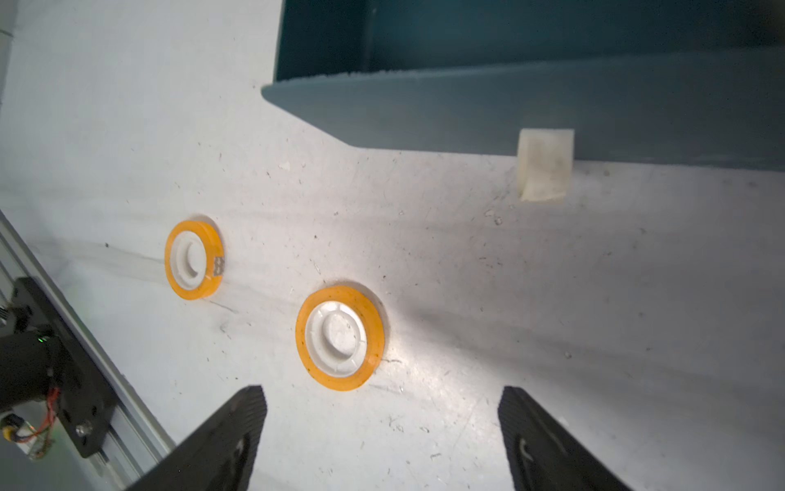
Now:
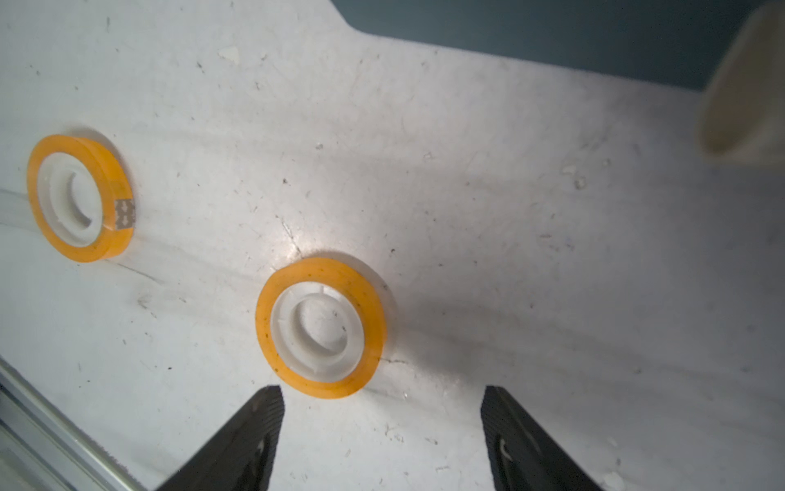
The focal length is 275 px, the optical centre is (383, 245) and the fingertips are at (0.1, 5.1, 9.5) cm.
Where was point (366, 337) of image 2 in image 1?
[368, 340]
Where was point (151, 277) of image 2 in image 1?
[229, 308]
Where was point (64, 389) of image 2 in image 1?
[163, 401]
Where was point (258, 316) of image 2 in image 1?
[297, 330]
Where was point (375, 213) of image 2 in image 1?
[371, 252]
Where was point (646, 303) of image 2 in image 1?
[561, 301]
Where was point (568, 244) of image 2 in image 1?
[498, 262]
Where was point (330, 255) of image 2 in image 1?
[344, 284]
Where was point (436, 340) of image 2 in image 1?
[419, 341]
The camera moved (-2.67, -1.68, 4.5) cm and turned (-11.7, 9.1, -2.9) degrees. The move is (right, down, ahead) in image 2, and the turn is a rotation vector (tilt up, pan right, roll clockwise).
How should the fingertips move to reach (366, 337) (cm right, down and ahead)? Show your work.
In image 1: (368, 340)
Lens distortion: small
Without the rotation = (368, 340) rotated by (11.7, -9.1, 2.9) degrees = (322, 280)
Parallax in y = 280 - 337 = -57 px
Pixels from centre = 280 - 245 = 35 px
Depth = (focal length × move down - pixels from centre × move ahead) / parallax = (275 × (-1.68) - 35 × 4.5) / (-57) = (-462 - 157.5) / (-57) = -619.5 / (-57) = 10.9 cm
Right of the camera ≈ -0.7 cm
Down from the camera ≈ 3.4 cm
From the fingertips = (right, down, depth) - fingertips = (-0.7, 3.4, 10.9) - (0.1, 5.1, 9.5) = (-0.8, -1.7, 1.4) cm
Between the fingers? no
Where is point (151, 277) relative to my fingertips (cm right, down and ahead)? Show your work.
In image 1: (229, 308)
Lens distortion: small, but non-square pixels can throw off triangulation
Estimated depth ≈ 13.1 cm
Right of the camera = (x - centre x) × depth / focal length = (151 - 383) × 13.1 / 275 = -11.1 cm
Down from the camera = (y - centre y) × depth / focal length = (277 - 245) × 13.1 / 275 = 1.5 cm
From the fingertips = (right, down, depth) - fingertips = (-11.1, 1.5, 13.1) - (0.1, 5.1, 9.5) = (-11.2, -3.6, 3.6) cm
Between the fingers? no
